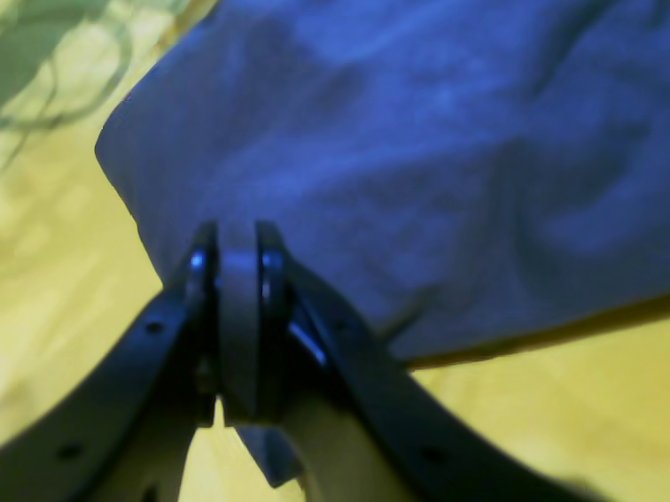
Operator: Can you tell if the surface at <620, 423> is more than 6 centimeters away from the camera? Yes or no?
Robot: Yes.
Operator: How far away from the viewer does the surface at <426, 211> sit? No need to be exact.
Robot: The surface at <426, 211> sits about 18 centimeters away.
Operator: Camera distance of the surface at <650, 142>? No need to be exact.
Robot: Somewhere near 18 centimeters.
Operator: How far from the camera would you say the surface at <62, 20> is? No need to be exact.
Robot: I'd estimate 29 centimeters.
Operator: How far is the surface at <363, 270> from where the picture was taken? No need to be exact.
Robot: It's about 18 centimeters away.
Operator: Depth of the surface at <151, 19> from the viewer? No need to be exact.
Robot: The surface at <151, 19> sits about 26 centimeters away.
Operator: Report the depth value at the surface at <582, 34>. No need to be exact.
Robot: I'd estimate 19 centimeters.
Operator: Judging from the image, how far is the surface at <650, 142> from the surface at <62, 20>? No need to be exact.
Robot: It comes to 31 centimeters.
